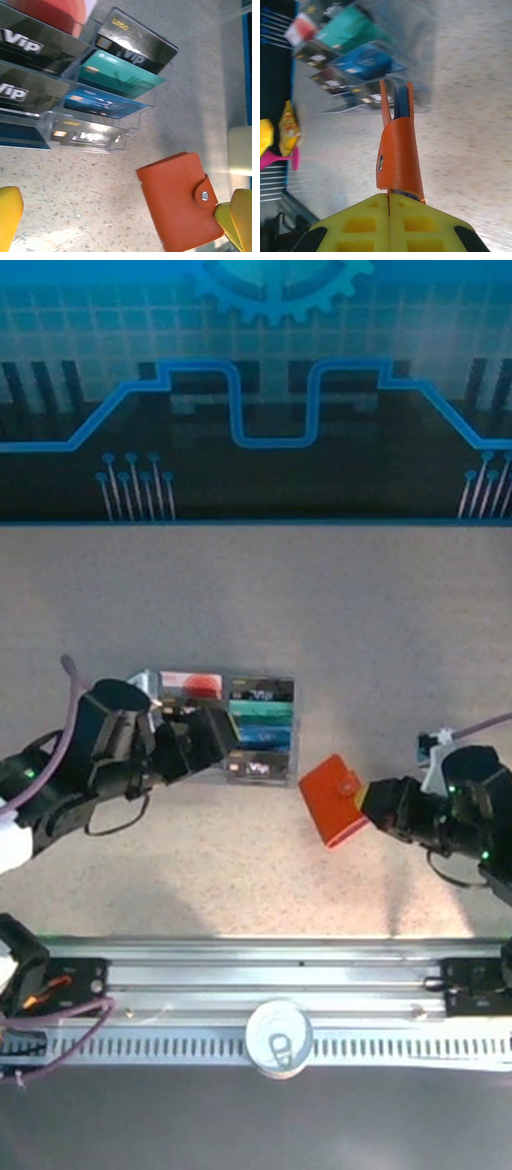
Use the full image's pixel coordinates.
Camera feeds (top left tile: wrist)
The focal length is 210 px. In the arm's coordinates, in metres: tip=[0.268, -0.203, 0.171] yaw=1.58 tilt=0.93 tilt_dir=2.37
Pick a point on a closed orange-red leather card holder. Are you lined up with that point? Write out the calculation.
Closed orange-red leather card holder: at (180, 200)
Where the gripper would land, going straight down: (17, 171)
Error right in the image ≈ 0.149 m
Error up in the image ≈ -0.035 m
Image right, in the arm's axes = (cos(yaw), sin(yaw)) = (cos(1.58), sin(1.58)) = (-0.009, 1.000)
Image up, in the arm's axes = (-sin(yaw), cos(yaw)) = (-1.000, -0.009)
Move = error right × image right + error up × image up = 0.149 × (-0.009, 1.000) + (-0.035) × (-1.000, -0.009) = (0.034, 0.149) m
Target = tip + move = (0.268, -0.203) + (0.034, 0.149) = (0.302, -0.054) m
Distance to move = √(0.034² + 0.149²) = 0.153 m
Lined up (within 0.02 m)? 0.153 ≥ 0.02, so no
